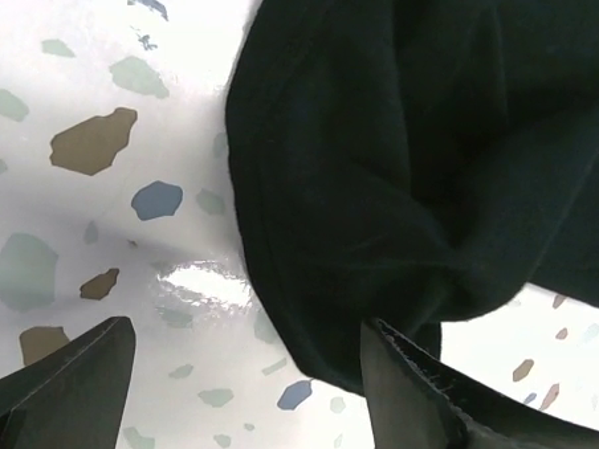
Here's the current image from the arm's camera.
Operator: What's the camera-distance offset of point x=146, y=280 beyond point x=15, y=93?
Robot: 3.1 centimetres
Operator: What's the camera-distance offset of point x=292, y=392 beyond point x=202, y=286?
Robot: 3.2 centimetres
Operator: What's the camera-distance offset of point x=547, y=56 beyond point x=394, y=215?
Robot: 5.7 centimetres
